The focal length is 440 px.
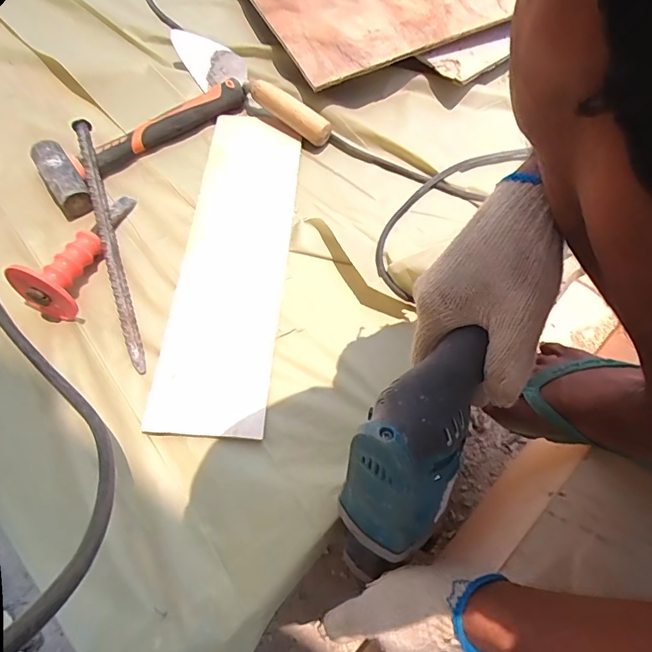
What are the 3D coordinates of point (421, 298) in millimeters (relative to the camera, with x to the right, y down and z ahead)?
(65, -19, 303)

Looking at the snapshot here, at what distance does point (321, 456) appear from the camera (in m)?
0.44

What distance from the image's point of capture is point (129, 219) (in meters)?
0.53

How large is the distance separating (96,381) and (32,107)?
381 millimetres

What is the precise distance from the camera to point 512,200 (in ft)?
0.94

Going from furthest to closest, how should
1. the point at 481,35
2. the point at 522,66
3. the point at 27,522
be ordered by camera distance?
the point at 481,35 → the point at 27,522 → the point at 522,66

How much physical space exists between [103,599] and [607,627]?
1.283 ft

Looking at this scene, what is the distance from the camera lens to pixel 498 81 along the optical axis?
0.65 metres

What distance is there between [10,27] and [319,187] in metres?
0.47

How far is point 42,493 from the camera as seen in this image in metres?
0.42

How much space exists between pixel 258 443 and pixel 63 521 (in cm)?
19.0

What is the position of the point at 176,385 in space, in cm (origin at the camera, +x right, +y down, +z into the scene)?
(-15.7, 6.2, 46.4)

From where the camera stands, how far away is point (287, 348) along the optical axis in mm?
482

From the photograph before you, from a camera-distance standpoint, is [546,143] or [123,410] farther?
[123,410]

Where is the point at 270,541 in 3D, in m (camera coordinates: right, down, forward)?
(-0.052, 0.200, 0.410)

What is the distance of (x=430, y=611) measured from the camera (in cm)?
31.3

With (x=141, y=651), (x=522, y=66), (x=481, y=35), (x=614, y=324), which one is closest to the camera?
(x=522, y=66)

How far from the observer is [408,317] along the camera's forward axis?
50.4 centimetres

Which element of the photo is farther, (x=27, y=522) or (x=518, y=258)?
(x=27, y=522)

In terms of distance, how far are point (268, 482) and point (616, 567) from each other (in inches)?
13.32

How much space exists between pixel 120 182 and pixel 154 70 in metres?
0.17

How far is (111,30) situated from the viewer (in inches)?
23.51

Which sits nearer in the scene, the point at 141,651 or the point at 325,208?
the point at 141,651
